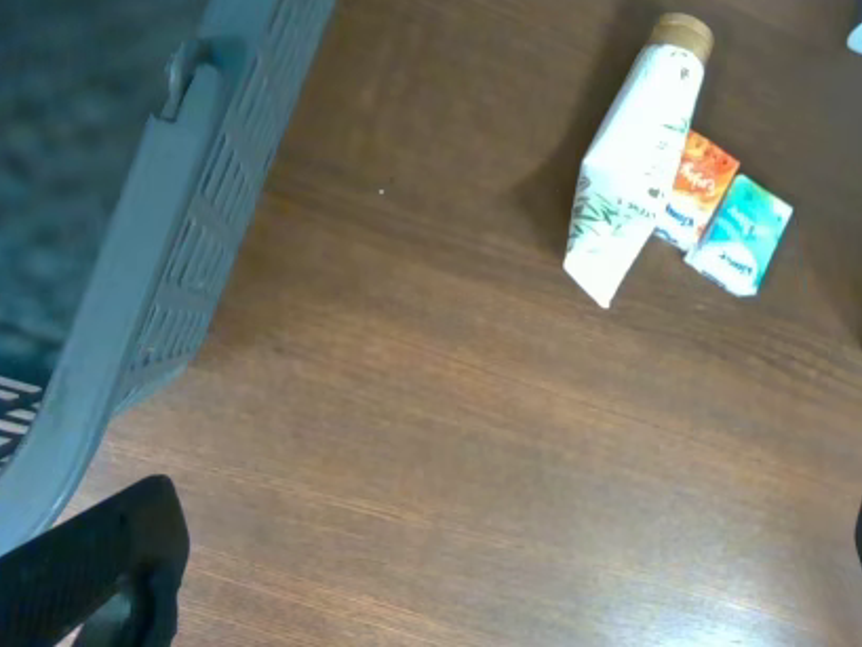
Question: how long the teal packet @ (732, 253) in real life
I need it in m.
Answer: approx. 0.077 meters

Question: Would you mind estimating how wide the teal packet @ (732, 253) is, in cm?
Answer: approx. 5.0 centimeters

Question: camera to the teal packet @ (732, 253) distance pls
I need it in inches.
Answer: approx. 19.2 inches

